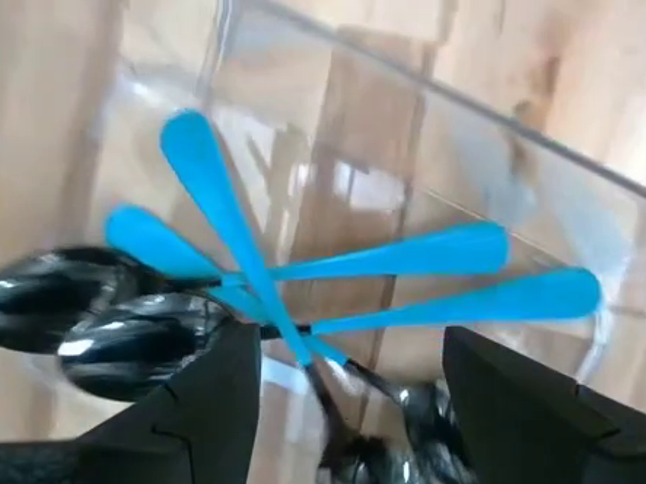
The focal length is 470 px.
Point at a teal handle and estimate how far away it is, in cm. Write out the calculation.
Location: (188, 140)
Edges: (175, 116), (299, 363)
Size in the image = sqrt((299 - 175)^2 + (363 - 116)^2) = 276 px
Physical size ≈ 11.0 cm
Depth = focal length * physical size / size in the image = 470 * 11.0 / 276 = 18.7 cm
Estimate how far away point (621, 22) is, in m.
0.176
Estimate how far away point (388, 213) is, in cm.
18.5
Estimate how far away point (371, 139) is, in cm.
18.3
